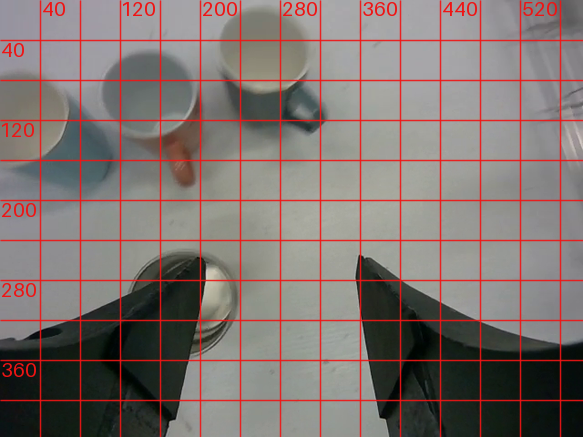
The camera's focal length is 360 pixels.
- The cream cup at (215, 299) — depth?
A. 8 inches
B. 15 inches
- B
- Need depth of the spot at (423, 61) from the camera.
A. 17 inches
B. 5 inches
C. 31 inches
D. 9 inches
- A
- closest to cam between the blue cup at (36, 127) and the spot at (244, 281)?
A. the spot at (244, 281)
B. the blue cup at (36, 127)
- B
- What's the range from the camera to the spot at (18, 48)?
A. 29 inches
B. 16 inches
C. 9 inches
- B
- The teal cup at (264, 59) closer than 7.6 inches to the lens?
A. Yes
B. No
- B
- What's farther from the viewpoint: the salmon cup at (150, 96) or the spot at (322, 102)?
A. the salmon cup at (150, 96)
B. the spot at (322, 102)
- B
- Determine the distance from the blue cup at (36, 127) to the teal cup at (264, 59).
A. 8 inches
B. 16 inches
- A
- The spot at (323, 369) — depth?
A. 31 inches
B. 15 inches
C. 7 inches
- B
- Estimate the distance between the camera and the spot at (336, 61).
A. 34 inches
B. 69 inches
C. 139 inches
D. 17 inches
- D
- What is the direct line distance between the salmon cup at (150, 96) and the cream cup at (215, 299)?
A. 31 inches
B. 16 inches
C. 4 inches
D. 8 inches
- D
